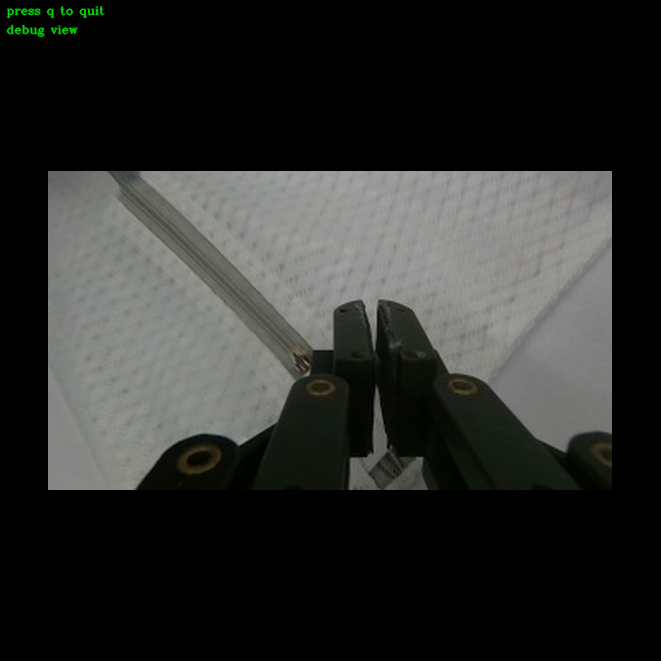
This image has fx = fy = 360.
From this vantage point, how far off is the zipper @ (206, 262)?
16.1 centimeters
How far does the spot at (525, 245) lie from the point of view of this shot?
12.7 centimeters
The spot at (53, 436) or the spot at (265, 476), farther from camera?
The spot at (53, 436)
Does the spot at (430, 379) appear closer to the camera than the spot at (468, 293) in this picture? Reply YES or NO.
YES
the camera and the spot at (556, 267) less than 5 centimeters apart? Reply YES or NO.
NO
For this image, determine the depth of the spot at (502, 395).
11.0 centimeters
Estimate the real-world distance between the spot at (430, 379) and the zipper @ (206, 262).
12.3 centimeters
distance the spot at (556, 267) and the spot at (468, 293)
3.2 centimeters
